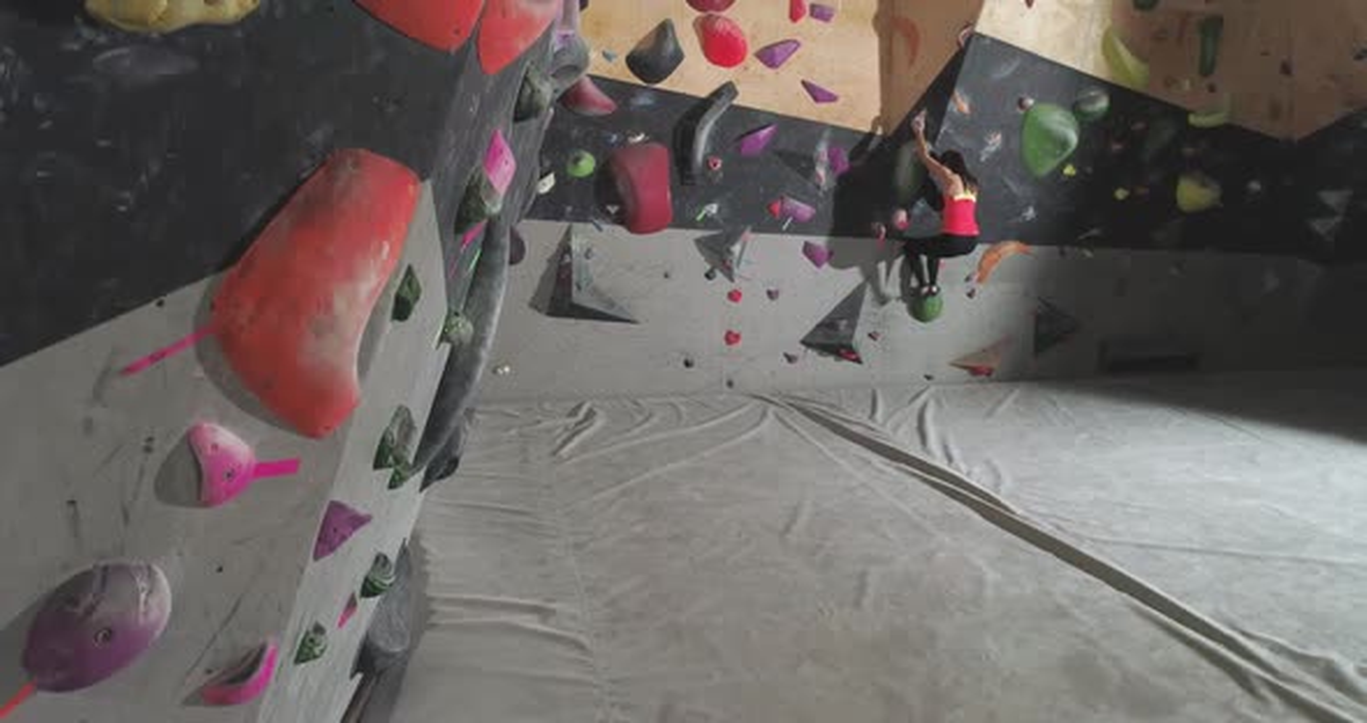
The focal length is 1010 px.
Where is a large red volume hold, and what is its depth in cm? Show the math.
Location: (316, 288)
Endpoints: (269, 409), (369, 151)
Size in the image = sqrt((369 - 269)^2 + (409 - 151)^2) = 277 px
True size: about 61.0 cm
Depth = focal length * true size / size in the image = 1010 * 61.0 / 277 = 222.4 cm
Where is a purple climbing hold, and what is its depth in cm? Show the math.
Location: (96, 626)
Endpoints: (28, 675), (165, 575)
Size in the image = sqrt((165 - 28)^2 + (675 - 575)^2) = 170 px
True size: about 36.2 cm
Depth = focal length * true size / size in the image = 1010 * 36.2 / 170 = 215.1 cm
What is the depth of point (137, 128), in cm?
203.7
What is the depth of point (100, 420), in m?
2.121
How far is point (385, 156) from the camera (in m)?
2.311
